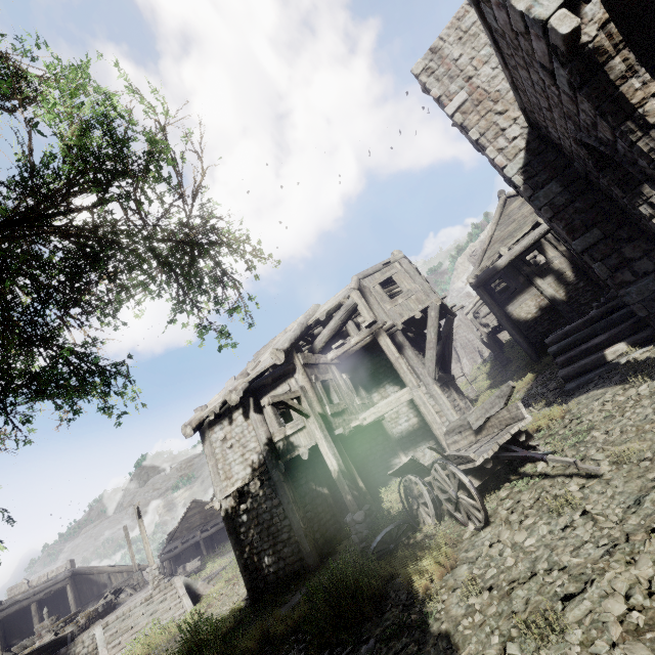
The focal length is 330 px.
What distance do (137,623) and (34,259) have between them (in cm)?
2130

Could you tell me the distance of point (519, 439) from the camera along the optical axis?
233 inches

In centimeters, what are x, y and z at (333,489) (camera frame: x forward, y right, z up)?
(1658, 28, -821)

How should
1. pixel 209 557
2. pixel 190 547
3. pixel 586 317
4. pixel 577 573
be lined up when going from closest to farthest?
pixel 577 573 → pixel 586 317 → pixel 209 557 → pixel 190 547

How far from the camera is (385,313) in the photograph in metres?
14.7

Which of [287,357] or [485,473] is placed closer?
[485,473]

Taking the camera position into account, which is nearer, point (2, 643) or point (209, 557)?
point (2, 643)

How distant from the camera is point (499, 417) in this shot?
21.6 feet

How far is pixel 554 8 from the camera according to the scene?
3.92 meters

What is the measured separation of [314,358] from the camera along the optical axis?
40.3 feet

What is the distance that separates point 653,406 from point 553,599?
3979 mm

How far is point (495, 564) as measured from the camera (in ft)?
13.9

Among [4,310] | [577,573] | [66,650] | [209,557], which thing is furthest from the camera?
[209,557]

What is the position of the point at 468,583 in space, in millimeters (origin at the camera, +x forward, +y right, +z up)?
(4152, 1784, -3251)

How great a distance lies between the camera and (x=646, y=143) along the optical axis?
4285 mm

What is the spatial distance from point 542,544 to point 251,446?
930 centimetres

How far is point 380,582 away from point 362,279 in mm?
11992

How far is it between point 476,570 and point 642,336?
25.6 feet

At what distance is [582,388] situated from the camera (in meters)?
8.53

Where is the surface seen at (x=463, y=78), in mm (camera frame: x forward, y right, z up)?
(10211, 4228, 7770)

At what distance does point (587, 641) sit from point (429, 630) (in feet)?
6.26

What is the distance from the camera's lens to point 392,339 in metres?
14.4

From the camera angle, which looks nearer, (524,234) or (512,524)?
(512,524)
